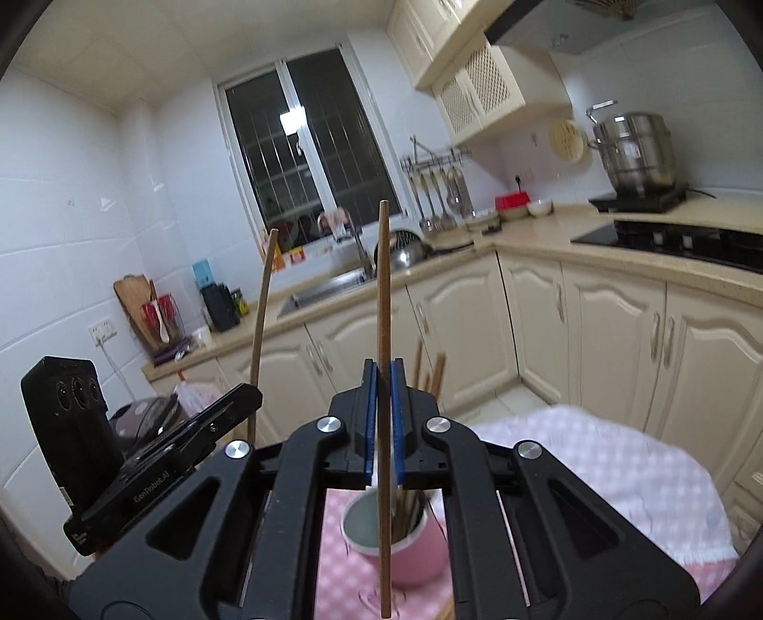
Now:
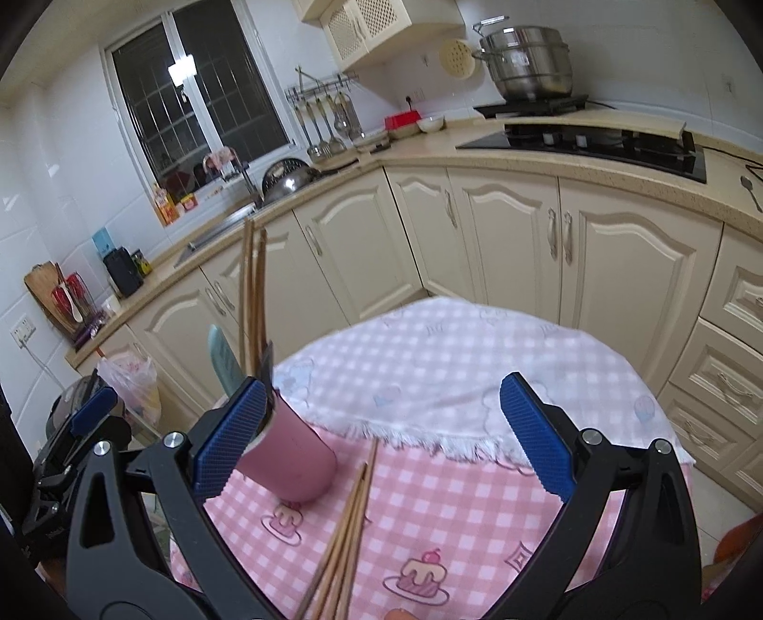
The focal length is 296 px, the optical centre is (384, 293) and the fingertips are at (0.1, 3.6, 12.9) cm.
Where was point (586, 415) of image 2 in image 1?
[670, 523]
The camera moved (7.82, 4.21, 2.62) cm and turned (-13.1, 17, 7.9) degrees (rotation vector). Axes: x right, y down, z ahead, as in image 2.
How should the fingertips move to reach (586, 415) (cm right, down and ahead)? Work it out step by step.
Same point in image 1: (670, 523)
Lens distortion: too large to triangulate
Depth ≈ 20.7 cm
Right of the camera ≈ 18.5 cm
Down from the camera ≈ 11.1 cm
From the fingertips = (right, down, depth) - fingertips = (18.5, 11.1, 20.7) - (0.1, 3.6, 12.9) = (18.4, 7.5, 7.8) cm
Would closing now pinch that exact spot? no
